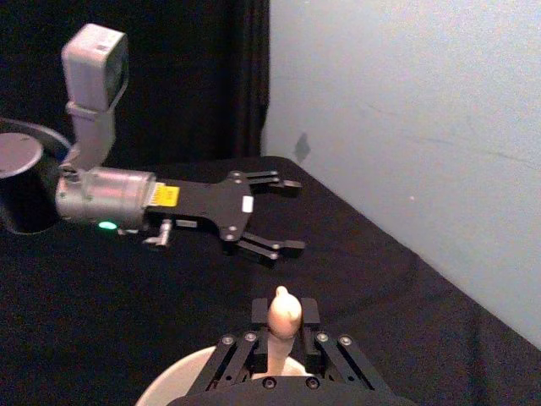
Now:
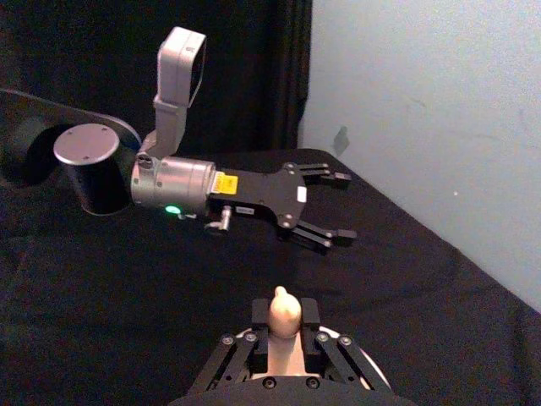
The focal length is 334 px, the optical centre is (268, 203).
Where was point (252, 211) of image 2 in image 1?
[194, 224]
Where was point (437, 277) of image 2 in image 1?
[395, 284]
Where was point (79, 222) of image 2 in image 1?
[15, 240]
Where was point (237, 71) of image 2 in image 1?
[196, 77]
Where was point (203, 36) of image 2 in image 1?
[120, 34]
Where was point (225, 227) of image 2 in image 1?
[163, 242]
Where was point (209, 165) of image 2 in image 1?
[146, 176]
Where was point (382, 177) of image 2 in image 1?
[342, 182]
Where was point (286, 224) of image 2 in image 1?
[229, 237]
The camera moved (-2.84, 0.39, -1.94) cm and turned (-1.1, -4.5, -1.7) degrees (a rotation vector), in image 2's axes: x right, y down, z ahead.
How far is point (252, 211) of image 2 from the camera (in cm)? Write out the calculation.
Same point in image 1: (194, 224)
Lens distortion: small
With the camera's turn undone = (194, 224) rotated by (1.1, 4.5, 1.7) degrees = (221, 216)
Disparity in x = 221 - 252 = -31 px
Pixels from centre = 221 - 268 = -47 px
Depth = (focal length * move right - pixels from centre * move ahead) / disparity = (334 * (-2.84) - (-47) * (-1.94)) / (-31) = (-948.56 - 91.18) / (-31) = -1039.74 / (-31) = 33.5 cm
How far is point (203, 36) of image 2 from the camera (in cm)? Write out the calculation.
Same point in image 1: (120, 34)
Lens distortion: small
With the camera's turn undone = (120, 34) rotated by (1.1, 4.5, 1.7) degrees = (154, 27)
Disparity in x = 154 - 203 = -49 px
Pixels from centre = 154 - 268 = -114 px
Depth = (focal length * move right - pixels from centre * move ahead) / disparity = (334 * (-2.84) - (-114) * (-1.94)) / (-49) = (-948.56 - 221.16) / (-49) = -1169.72 / (-49) = 23.9 cm
